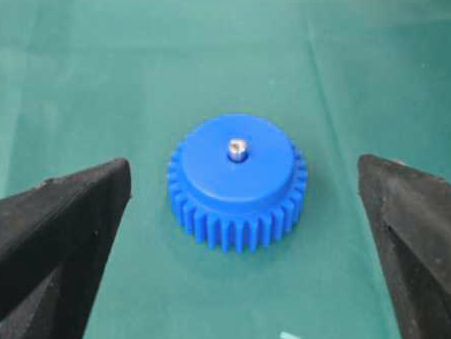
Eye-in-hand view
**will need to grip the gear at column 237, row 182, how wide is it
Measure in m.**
0.087

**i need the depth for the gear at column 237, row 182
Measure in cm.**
39.3

